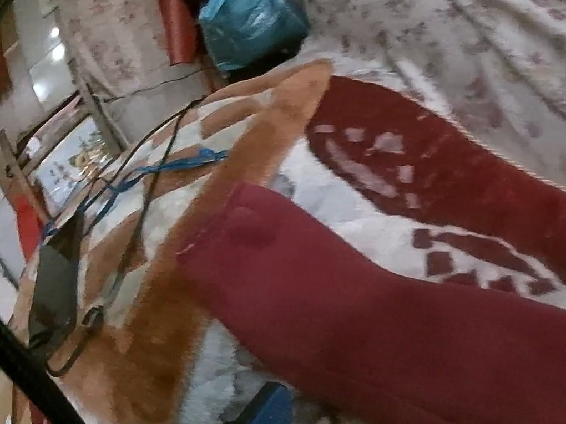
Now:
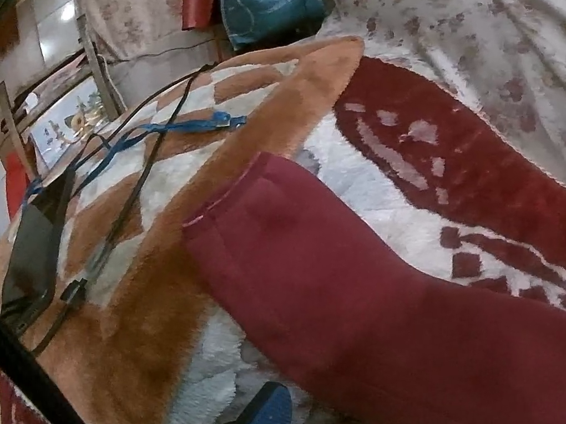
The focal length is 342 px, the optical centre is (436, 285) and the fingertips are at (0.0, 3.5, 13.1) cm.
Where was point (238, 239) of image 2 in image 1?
[226, 261]
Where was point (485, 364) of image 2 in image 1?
[461, 357]
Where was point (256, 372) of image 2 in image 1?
[252, 373]
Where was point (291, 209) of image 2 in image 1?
[269, 230]
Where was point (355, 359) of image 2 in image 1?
[339, 358]
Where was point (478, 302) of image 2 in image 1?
[451, 298]
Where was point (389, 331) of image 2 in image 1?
[368, 330]
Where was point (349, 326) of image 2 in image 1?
[330, 328]
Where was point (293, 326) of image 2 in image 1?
[281, 331]
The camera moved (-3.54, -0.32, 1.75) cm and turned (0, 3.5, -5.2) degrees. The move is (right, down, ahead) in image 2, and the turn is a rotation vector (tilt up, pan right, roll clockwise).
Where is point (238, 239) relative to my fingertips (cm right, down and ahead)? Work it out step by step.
Match in image 1: (226, 261)
Lens distortion: too large to triangulate
Depth by eye ≈ 15.2 cm
Right of the camera ≈ -10.1 cm
Down from the camera ≈ -2.3 cm
From the fingertips = (right, down, depth) − fingertips = (-10.1, -2.3, 15.2) − (0.0, 3.5, 13.1) = (-10.1, -5.8, 2.1) cm
Between the fingers? no
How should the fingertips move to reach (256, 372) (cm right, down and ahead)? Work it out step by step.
Match in image 1: (252, 373)
Lens distortion: too large to triangulate
Depth by eye ≈ 17.2 cm
Right of the camera ≈ -10.3 cm
Down from the camera ≈ 5.0 cm
From the fingertips = (right, down, depth) − fingertips = (-10.3, 5.0, 17.2) − (0.0, 3.5, 13.1) = (-10.3, 1.5, 4.1) cm
Between the fingers? no
